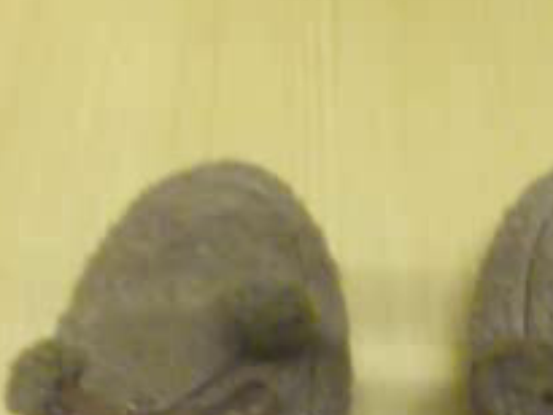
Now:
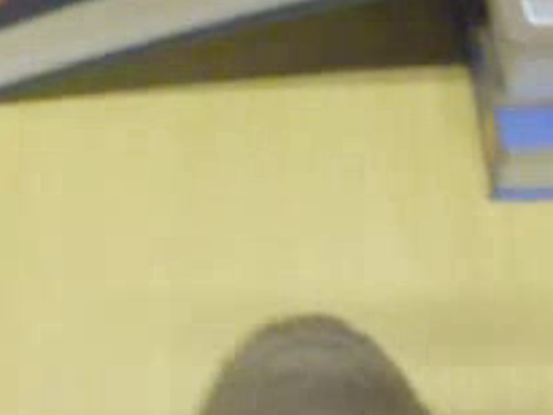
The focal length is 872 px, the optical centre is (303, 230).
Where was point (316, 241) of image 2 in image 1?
[541, 117]
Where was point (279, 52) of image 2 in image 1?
out of view
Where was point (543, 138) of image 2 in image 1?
out of view
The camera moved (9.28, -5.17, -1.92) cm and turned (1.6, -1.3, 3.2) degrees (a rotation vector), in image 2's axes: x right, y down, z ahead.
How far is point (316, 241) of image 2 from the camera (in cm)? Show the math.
Match in image 1: (541, 117)
Lens distortion: too large to triangulate
Estimated depth ≈ 34.8 cm
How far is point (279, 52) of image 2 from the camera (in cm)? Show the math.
Match in image 1: out of view, so can't triangulate
Estimated depth ≈ 41.2 cm
